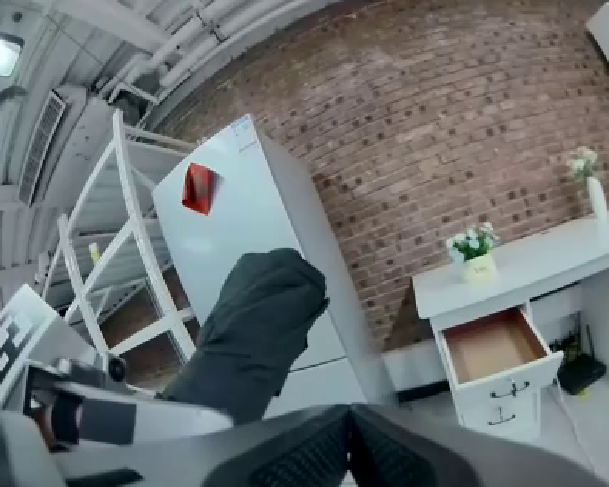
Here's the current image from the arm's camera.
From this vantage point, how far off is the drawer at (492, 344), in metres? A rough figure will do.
Maybe 0.58 metres.

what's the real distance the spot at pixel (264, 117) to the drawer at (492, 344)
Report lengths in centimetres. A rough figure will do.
roughly 164 centimetres

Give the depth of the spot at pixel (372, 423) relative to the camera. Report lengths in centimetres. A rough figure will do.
The spot at pixel (372, 423) sits about 7 centimetres away.

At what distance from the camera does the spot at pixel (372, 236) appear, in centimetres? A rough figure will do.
121 centimetres from the camera.

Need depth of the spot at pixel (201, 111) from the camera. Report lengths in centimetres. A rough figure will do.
Approximately 159 centimetres.

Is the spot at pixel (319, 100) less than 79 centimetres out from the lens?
nope

